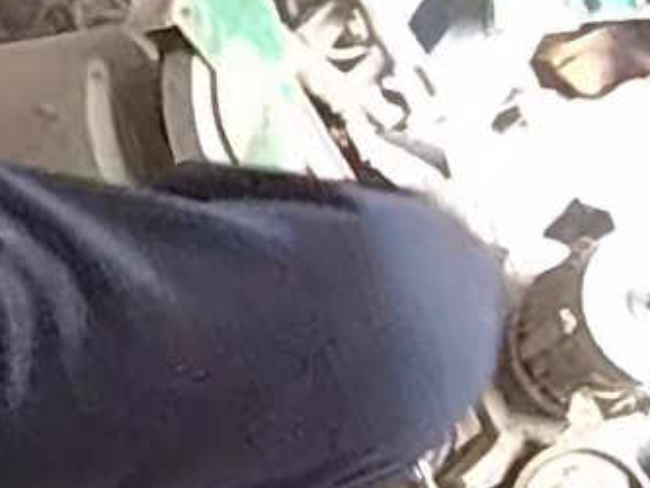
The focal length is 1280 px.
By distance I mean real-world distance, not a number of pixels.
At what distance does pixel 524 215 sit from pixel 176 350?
3.512 feet

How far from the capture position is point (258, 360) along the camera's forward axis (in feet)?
1.530

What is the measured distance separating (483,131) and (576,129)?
12.0cm

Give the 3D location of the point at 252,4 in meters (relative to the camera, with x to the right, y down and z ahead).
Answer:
(-0.057, -0.190, 1.012)

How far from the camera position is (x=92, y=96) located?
969mm

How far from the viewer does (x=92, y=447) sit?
48.2 cm

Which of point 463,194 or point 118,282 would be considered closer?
point 118,282

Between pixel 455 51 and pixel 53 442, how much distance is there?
0.970 metres

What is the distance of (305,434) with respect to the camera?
0.482 metres

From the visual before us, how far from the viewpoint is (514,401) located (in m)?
1.427

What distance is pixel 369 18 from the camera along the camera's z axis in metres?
1.231

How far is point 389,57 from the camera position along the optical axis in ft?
4.128

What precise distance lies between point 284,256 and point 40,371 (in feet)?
0.318

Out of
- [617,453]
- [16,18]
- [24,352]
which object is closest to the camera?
[24,352]

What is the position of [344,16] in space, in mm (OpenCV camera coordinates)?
(19, -218, 1221)

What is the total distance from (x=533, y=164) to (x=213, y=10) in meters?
0.651

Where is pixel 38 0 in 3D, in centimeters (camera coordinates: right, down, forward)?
(-25.9, -21.9, 114.1)

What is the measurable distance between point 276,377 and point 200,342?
1.21 inches

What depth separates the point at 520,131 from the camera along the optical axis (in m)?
1.503

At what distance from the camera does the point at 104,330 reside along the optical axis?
18.08 inches

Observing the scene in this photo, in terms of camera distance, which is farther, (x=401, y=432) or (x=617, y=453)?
(x=617, y=453)

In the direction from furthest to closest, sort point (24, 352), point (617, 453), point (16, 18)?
1. point (617, 453)
2. point (16, 18)
3. point (24, 352)

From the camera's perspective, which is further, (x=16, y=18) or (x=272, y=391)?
(x=16, y=18)
